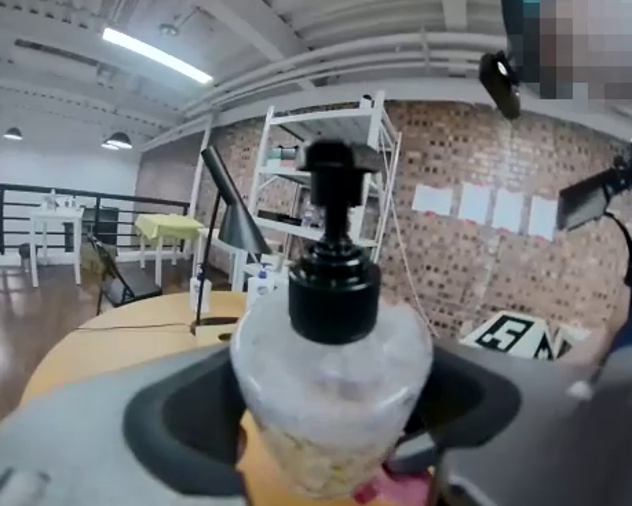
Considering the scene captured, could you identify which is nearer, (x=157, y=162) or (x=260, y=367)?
(x=260, y=367)

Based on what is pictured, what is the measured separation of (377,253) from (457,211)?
2.322ft

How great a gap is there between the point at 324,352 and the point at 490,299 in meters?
1.79

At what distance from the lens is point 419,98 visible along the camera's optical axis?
4.542 ft

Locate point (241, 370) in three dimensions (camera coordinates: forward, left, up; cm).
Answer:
(6.5, 2.6, -4.1)

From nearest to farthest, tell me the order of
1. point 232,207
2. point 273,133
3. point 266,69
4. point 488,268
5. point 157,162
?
point 232,207
point 488,268
point 266,69
point 273,133
point 157,162

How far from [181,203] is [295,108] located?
2349 millimetres

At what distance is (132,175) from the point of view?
411.4 centimetres

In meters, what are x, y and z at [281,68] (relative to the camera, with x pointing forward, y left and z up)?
(1.614, 0.357, 1.839)

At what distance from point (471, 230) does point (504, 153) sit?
65.1 centimetres

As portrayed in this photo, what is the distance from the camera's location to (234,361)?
6.8cm

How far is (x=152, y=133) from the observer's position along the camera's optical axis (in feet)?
12.20

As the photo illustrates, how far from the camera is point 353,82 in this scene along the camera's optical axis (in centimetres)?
168.4

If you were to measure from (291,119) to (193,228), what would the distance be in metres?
1.67

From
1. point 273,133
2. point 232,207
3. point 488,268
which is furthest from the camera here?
point 273,133

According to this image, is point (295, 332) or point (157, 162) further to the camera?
point (157, 162)

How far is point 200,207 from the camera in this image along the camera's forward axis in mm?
3168

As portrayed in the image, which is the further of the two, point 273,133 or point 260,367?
point 273,133

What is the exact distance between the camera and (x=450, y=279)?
1410 millimetres

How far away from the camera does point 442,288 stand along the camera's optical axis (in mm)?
1447

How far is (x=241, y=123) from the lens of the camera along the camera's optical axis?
2.62 metres

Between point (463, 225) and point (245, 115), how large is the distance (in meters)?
3.00

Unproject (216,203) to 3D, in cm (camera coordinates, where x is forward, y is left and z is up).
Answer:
(53.1, 27.5, 13.5)
